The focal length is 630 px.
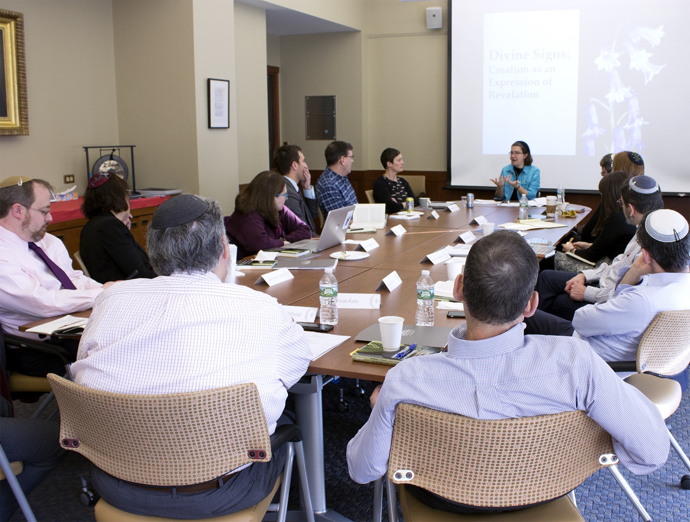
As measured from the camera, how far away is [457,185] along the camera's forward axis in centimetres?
880

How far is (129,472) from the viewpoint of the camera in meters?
1.49

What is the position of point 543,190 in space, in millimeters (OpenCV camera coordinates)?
(2627, -931, 8312)

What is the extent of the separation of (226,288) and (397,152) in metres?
5.10

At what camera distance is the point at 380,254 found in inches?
151

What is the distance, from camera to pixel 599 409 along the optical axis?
1263 millimetres

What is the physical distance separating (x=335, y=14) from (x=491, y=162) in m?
2.83

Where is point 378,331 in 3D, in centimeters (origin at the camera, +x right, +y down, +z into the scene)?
(12, 25, 221)

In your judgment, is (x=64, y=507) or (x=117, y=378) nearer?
(x=117, y=378)

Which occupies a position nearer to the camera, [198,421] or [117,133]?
[198,421]

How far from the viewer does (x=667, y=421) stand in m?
3.05

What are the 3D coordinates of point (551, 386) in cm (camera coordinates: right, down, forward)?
(42, 26, 128)

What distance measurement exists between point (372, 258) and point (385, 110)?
576cm

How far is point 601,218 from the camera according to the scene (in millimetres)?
4348

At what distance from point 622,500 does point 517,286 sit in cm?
150

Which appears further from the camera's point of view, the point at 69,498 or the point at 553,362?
the point at 69,498

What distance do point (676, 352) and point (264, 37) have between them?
20.5 ft

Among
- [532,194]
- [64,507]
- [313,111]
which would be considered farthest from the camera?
[313,111]

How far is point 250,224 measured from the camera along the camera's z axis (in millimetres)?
4020

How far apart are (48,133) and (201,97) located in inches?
53.9

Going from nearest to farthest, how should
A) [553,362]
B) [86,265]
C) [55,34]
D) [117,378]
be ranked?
[553,362]
[117,378]
[86,265]
[55,34]

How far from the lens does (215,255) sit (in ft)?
5.76

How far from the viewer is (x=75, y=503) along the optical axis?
8.14 feet
